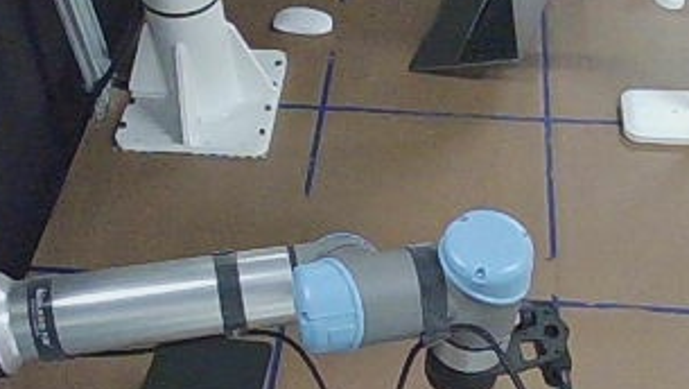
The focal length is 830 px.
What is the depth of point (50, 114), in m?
1.537
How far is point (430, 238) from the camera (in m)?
1.309
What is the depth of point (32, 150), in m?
1.473
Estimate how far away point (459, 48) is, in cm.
152.9
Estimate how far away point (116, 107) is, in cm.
145.9
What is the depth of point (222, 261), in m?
0.768
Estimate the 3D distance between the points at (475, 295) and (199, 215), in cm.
79.1
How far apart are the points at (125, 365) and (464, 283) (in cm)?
68.5
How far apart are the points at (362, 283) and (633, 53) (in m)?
1.139
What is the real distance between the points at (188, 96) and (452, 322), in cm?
89.4
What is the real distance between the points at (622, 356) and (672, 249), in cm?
22.2
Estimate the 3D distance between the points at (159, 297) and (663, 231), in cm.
86.0
